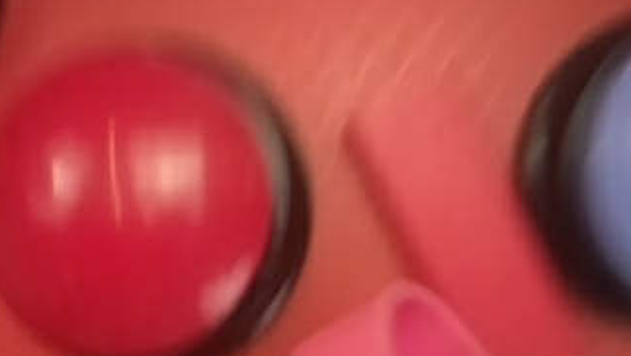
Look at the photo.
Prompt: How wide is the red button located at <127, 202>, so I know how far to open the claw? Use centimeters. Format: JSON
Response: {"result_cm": 7.2}

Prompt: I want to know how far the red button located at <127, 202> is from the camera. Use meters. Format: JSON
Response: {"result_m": 0.144}

